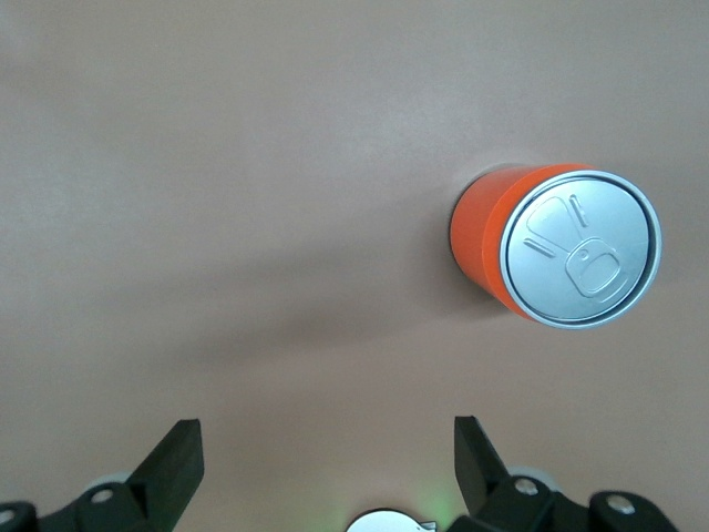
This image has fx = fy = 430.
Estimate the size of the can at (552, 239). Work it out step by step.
True size ~ 24.3 cm
Endpoints: (456, 207), (654, 274)
Size in the image = sqrt((654 - 456)**2 + (274 - 207)**2) = 209 px
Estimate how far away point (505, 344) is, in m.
0.67
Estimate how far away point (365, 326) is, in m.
0.66
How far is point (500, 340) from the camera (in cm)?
66.5
